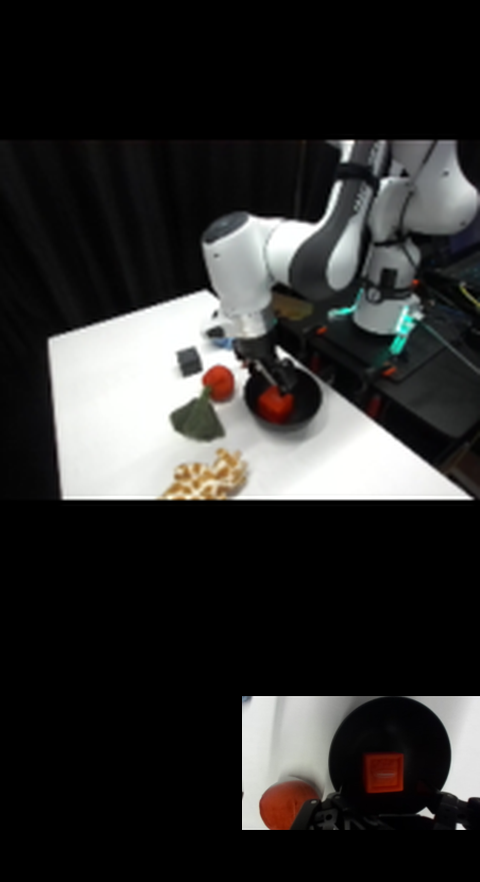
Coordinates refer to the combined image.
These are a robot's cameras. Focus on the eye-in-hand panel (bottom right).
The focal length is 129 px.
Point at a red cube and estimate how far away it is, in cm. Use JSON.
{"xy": [382, 774], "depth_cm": 17.8}
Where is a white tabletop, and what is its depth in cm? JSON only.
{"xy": [295, 734], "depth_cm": 21.6}
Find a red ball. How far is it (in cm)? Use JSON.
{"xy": [284, 803], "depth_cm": 16.6}
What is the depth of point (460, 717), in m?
0.246
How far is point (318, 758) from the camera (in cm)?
22.4
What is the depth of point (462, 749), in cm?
25.4
